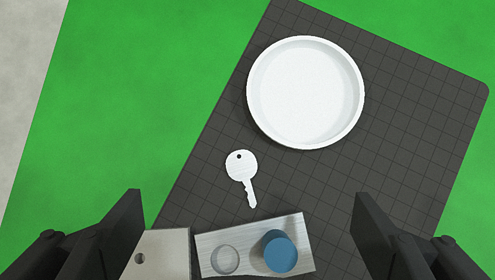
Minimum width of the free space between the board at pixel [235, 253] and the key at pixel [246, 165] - 0.4 inches
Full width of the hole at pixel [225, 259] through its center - 0.9 inches
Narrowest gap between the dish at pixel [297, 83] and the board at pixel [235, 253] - 2.0 inches
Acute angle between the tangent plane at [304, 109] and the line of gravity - 90 degrees
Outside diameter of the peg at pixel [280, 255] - 0.9 inches
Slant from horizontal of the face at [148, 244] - 0 degrees
